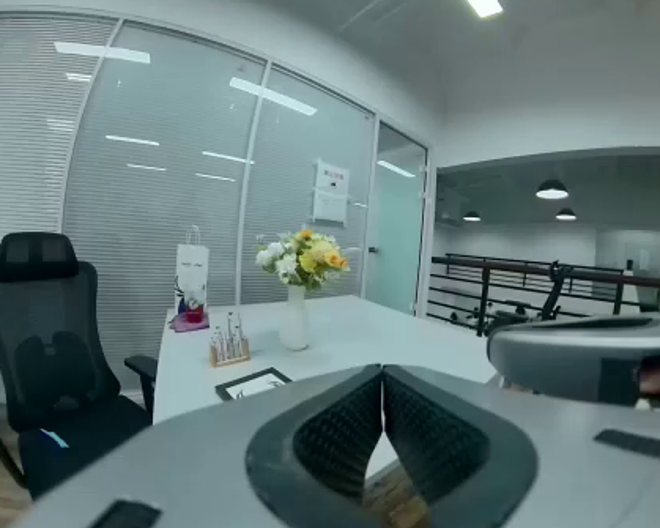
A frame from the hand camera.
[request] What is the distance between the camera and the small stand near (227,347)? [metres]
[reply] 0.62
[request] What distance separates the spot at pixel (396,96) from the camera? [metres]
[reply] 2.07
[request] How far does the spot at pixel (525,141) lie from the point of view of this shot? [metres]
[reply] 1.63
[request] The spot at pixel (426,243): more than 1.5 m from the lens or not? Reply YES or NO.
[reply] YES
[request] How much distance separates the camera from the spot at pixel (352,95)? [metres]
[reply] 1.78
